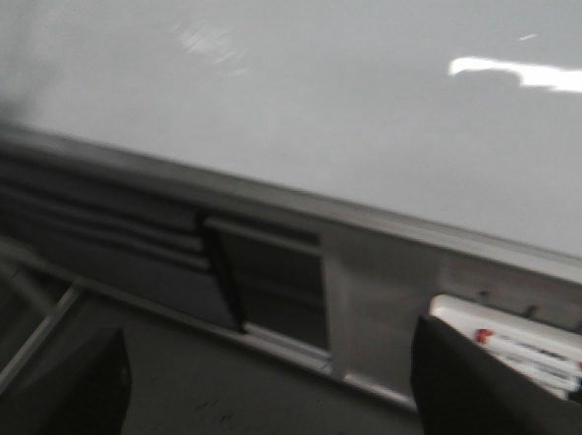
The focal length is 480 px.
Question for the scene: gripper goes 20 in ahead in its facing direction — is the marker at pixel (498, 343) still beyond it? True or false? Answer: false
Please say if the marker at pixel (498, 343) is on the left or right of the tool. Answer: right
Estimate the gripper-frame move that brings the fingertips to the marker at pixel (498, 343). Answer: 8.0 in to the right; 7.0 in down; 10.4 in forward
